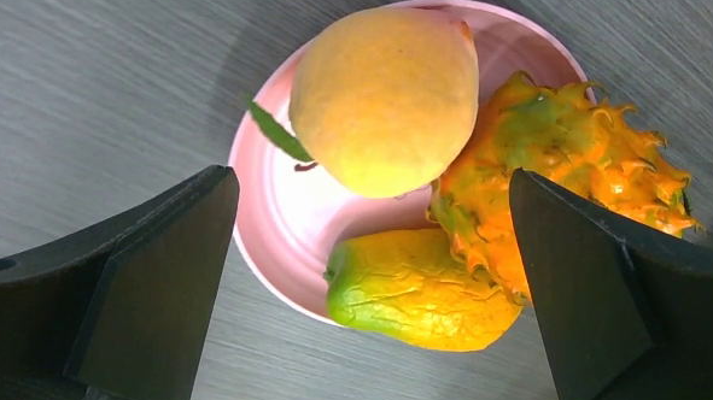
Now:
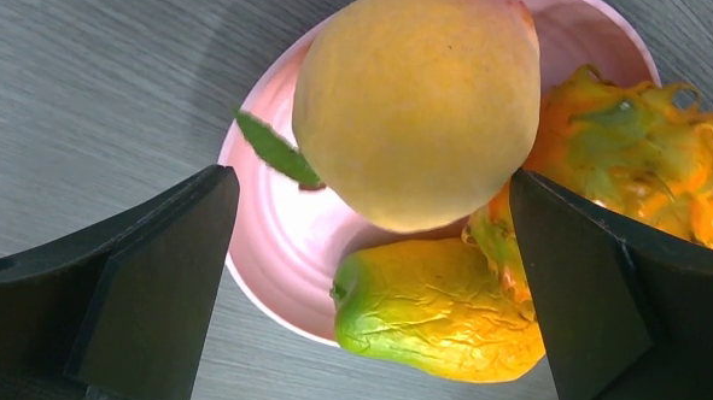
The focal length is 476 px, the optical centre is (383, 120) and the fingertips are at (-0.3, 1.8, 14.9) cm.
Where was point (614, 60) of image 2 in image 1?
[551, 71]
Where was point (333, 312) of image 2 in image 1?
[326, 291]
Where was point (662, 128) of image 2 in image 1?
[570, 114]
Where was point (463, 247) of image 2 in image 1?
[434, 232]
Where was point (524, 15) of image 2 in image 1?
[463, 30]
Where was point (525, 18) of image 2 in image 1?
[464, 33]
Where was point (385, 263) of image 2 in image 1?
[368, 246]
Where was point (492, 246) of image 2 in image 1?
[445, 217]
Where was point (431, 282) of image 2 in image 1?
[405, 261]
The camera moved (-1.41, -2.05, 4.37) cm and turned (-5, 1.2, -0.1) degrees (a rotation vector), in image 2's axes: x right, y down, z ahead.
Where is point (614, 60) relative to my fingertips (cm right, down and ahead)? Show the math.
Same point in image 1: (551, 71)
Lens distortion: small
With the camera's turn undone = (551, 71) rotated by (5, -1.2, 0.1) degrees = (542, 29)
Disparity in x = 542 − 614 = -72 px
Pixels from centre = 542 − 383 = 159 px
Depth = (focal length × move right − pixels from centre × move ahead) / disparity = (476 × (-1.41) − 159 × 4.37) / (-72) = (-671.16 − 694.83) / (-72) = -1365.99 / (-72) = 19.0 cm
Right of the camera = (x − centre x) × depth / focal length = (614 − 383) × 19.0 / 476 = 9.2 cm
Down from the camera = (y − centre y) × depth / focal length = (60 − 120) × 19.0 / 476 = -2.4 cm
Offset = (right, down, depth) − fingertips = (9.2, -2.4, 19.0) − (-0.3, 1.8, 14.9) = (9.5, -4.2, 4.1) cm
Between the fingers? no
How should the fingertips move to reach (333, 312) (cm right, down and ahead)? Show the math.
Same point in image 1: (326, 291)
Lens distortion: small
With the camera's turn undone = (326, 291) rotated by (5, -1.2, 0.1) degrees = (317, 246)
Disparity in y = 246 − 312 = -66 px
Pixels from centre = 246 − 120 = 126 px
Depth = (focal length × move down − pixels from centre × move ahead) / disparity = (476 × (-2.05) − 126 × 4.37) / (-66) = (-975.8 − 550.62) / (-66) = -1526.42 / (-66) = 23.1 cm
Right of the camera = (x − centre x) × depth / focal length = (333 − 383) × 23.1 / 476 = -2.4 cm
Down from the camera = (y − centre y) × depth / focal length = (312 − 120) × 23.1 / 476 = 9.3 cm
Offset = (right, down, depth) − fingertips = (-2.4, 9.3, 23.1) − (-0.3, 1.8, 14.9) = (-2.1, 7.5, 8.2) cm
Between the fingers? no
